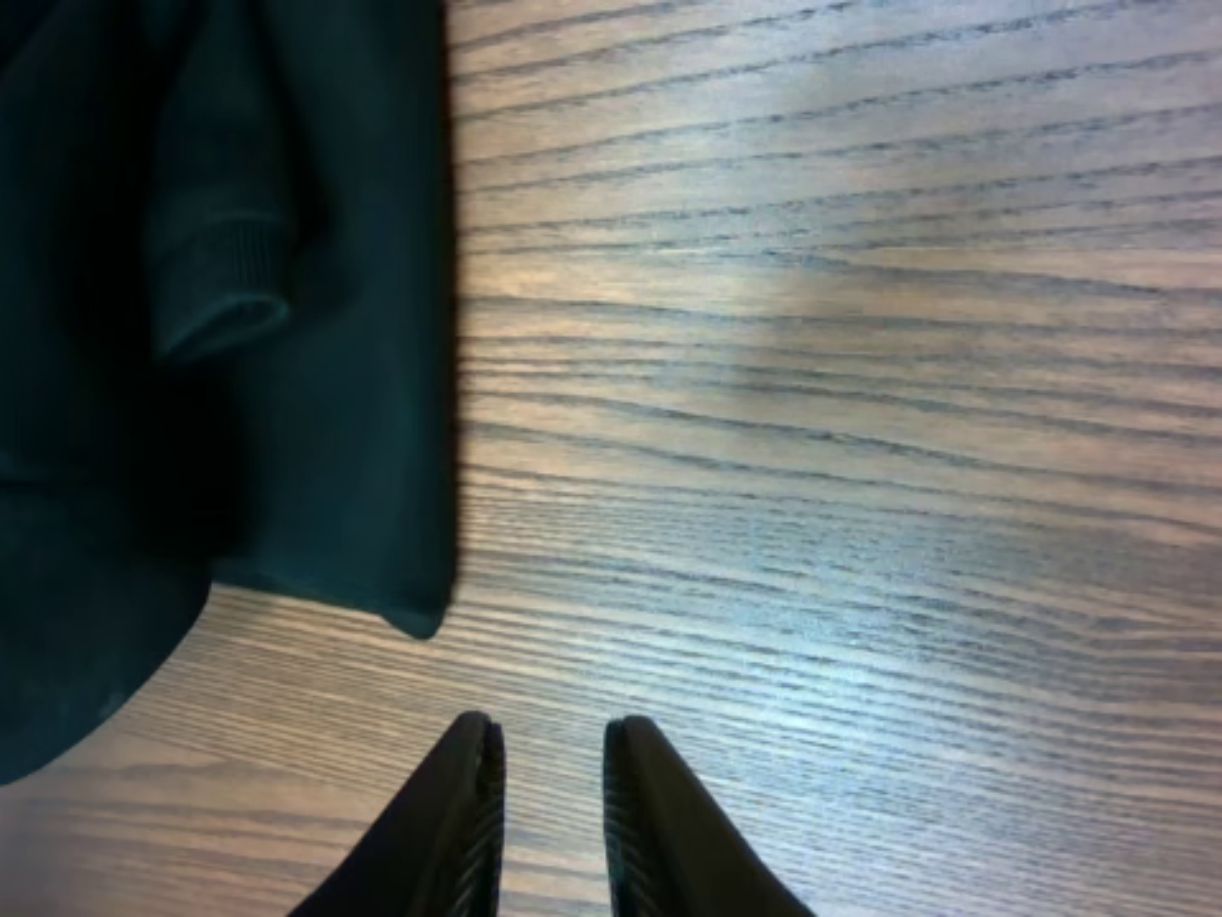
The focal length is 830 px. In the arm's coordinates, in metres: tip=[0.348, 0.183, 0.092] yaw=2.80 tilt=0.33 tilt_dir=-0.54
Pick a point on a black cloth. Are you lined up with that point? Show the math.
Black cloth: pixel (95, 199)
Spot straight below the gripper: (694, 461)
Offset right in the image: about -0.133 m
Offset up in the image: about 0.054 m
Image right, in the arm's axes = (cos(yaw), sin(yaw)) = (cos(2.80), sin(2.80)) = (-0.942, 0.335)
Image up, in the arm's axes = (-sin(yaw), cos(yaw)) = (-0.335, -0.942)
Move = offset right * image right + offset up * image up = -0.133 * (-0.942, 0.335) + 0.054 * (-0.335, -0.942) = (0.107, -0.095) m
Goal = tip + move = (0.348, 0.183) + (0.107, -0.095) = (0.455, 0.088) m
Distance to move = sqrt(0.107^2 + (-0.095)^2) = 0.143 m
Lined up (within 0.02 m)? 0.143 >= 0.02, so no
